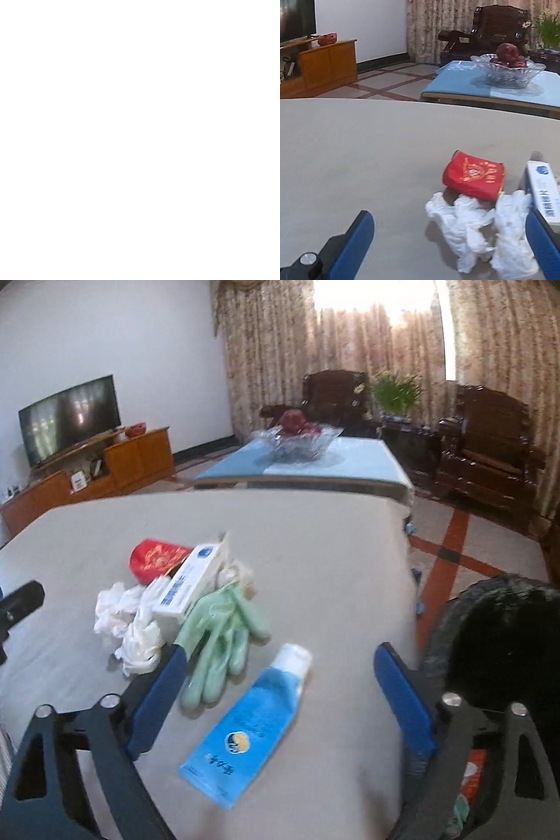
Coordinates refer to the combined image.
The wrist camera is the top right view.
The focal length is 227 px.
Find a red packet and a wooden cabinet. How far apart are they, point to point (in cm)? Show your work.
Red packet: at (473, 175), depth ~ 30.6 cm
Wooden cabinet: at (283, 80), depth ~ 207.4 cm
Difference in the image plane ~ 226.9 cm
Depth difference = 207.4 - 30.6 = 176.8 cm
Straight-line distance = sqrt(difference in the image plane**2 + depth difference**2) = sqrt(226.9**2 + 176.8**2) = 287.6 cm
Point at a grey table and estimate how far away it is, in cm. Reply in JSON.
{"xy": [301, 165], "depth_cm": 36.2}
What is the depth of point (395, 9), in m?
3.209
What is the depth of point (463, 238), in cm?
21.1
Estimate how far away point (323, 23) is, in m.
2.293
